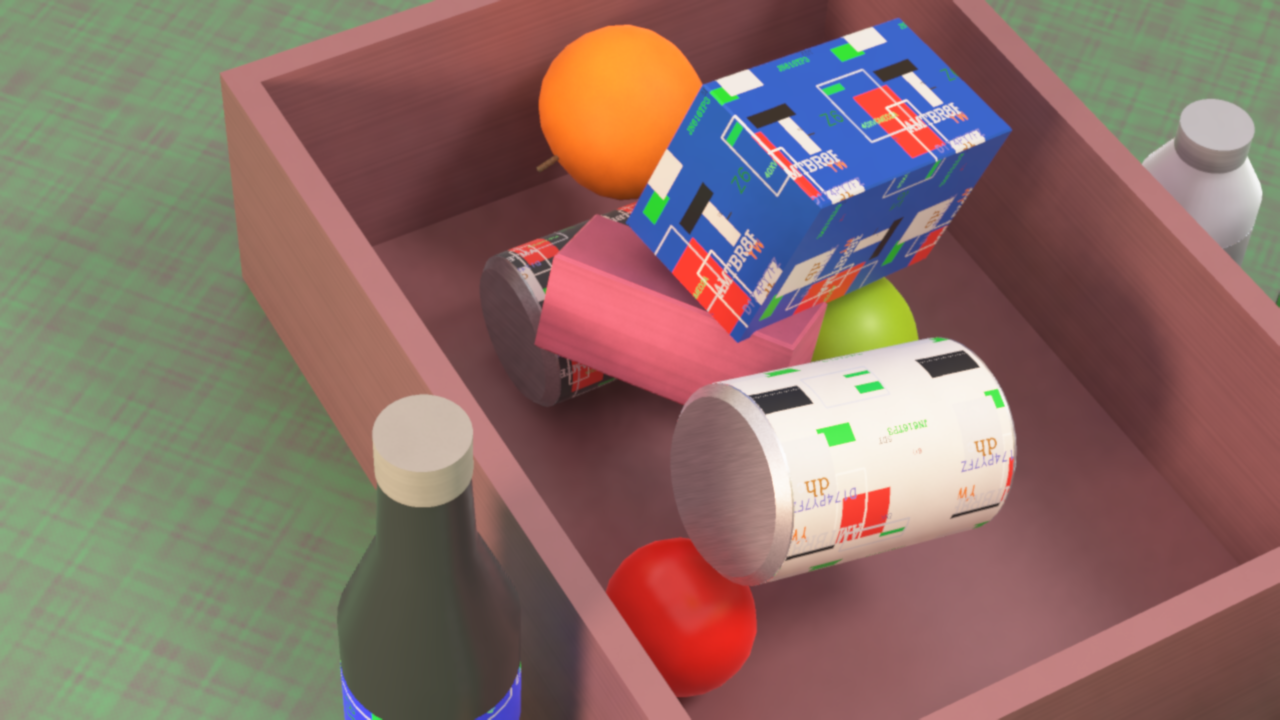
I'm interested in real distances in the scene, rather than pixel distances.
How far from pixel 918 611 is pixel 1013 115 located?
0.211 metres

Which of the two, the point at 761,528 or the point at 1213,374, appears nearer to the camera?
the point at 761,528

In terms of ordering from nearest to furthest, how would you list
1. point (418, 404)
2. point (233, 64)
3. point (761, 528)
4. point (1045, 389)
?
point (418, 404) < point (761, 528) < point (1045, 389) < point (233, 64)

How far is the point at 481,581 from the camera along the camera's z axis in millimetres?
821

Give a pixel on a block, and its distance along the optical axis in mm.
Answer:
[653, 320], 982 mm

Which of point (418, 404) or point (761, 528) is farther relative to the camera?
point (761, 528)

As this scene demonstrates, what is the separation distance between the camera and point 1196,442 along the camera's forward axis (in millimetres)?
1040

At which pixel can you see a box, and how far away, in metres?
[815,175], 0.927 metres

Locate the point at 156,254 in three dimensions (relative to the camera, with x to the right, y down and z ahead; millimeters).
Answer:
(-211, -46, 1136)

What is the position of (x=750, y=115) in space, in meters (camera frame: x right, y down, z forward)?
(0.040, -0.088, 0.936)

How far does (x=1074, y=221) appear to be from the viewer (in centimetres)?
106.2

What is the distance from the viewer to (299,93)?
1052 millimetres

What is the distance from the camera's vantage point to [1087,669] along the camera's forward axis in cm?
86.6

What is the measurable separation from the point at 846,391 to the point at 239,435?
27.8 centimetres

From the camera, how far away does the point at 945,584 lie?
1.032 meters

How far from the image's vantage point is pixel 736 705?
990mm

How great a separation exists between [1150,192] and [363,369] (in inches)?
12.36

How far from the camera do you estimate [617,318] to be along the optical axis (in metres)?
0.988

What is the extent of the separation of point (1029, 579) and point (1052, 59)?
0.313 metres
